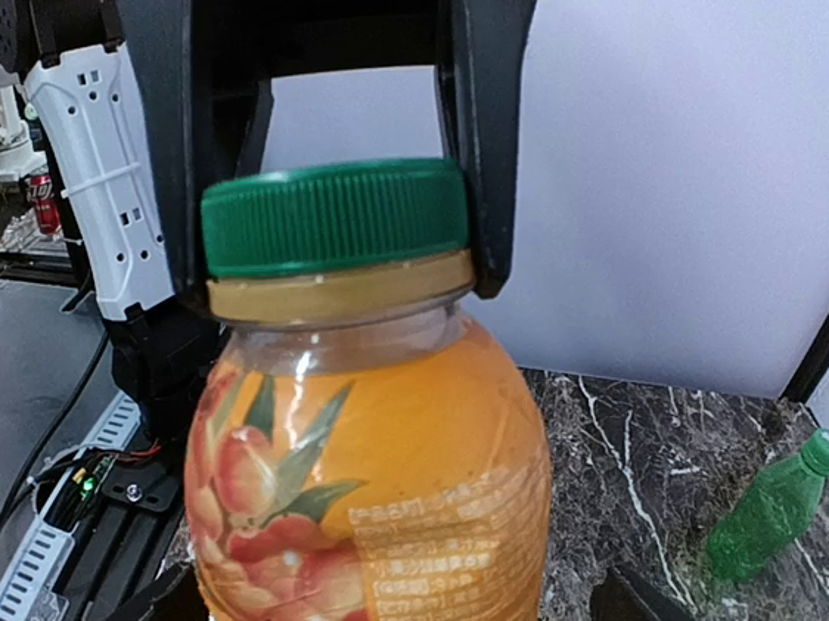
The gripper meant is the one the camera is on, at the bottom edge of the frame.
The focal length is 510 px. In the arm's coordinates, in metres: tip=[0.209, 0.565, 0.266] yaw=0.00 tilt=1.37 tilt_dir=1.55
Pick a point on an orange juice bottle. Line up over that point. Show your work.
Orange juice bottle: pixel (366, 469)
Going straight down, the gripper lands at: (402, 598)
Error right in the image ≈ -0.009 m
Error up in the image ≈ -0.006 m (as if seen from straight overhead; perspective puts the point's pixel above the landing spot)
Image right, in the arm's axes = (cos(yaw), sin(yaw)) = (cos(0.00), sin(0.00)) = (1.000, 0.000)
Image up, in the arm's axes = (-sin(yaw), cos(yaw)) = (0.000, 1.000)
Move = error right × image right + error up × image up = -0.009 × (1.000, 0.000) + (-0.006) × (0.000, 1.000) = (-0.009, -0.006) m
New position = tip + move = (0.209, 0.565) + (-0.009, -0.006) = (0.200, 0.559) m
Distance to move = √((-0.009)² + (-0.006)²) = 0.011 m
Lined up already (within 0.02 m)? 0.011 < 0.02, so yes
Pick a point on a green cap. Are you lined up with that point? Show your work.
Green cap: pixel (328, 219)
Going straight down, the gripper lands at: (402, 598)
Error right in the image ≈ -0.015 m
Error up in the image ≈ 0.008 m
Image right, in the arm's axes = (cos(yaw), sin(yaw)) = (cos(0.00), sin(0.00)) = (1.000, 0.000)
Image up, in the arm's axes = (-sin(yaw), cos(yaw)) = (0.000, 1.000)
Move = error right × image right + error up × image up = -0.015 × (1.000, 0.000) + 0.008 × (0.000, 1.000) = (-0.015, 0.008) m
New position = tip + move = (0.209, 0.565) + (-0.015, 0.008) = (0.194, 0.573) m
Distance to move = √((-0.015)² + 0.008²) = 0.017 m
Lined up (within 0.02 m)? 0.017 < 0.02, so yes
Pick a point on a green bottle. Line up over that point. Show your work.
Green bottle: pixel (776, 509)
Going straight down, the gripper lands at: (402, 598)
Error right in the image ≈ 0.292 m
Error up in the image ≈ 0.112 m
Image right, in the arm's axes = (cos(yaw), sin(yaw)) = (cos(0.00), sin(0.00)) = (1.000, 0.000)
Image up, in the arm's axes = (-sin(yaw), cos(yaw)) = (0.000, 1.000)
Move = error right × image right + error up × image up = 0.292 × (1.000, 0.000) + 0.112 × (0.000, 1.000) = (0.292, 0.112) m
New position = tip + move = (0.209, 0.565) + (0.292, 0.112) = (0.501, 0.677) m
Distance to move = √(0.292² + 0.112²) = 0.313 m
Lined up already (within 0.02 m)? 0.313 ≥ 0.02, so no
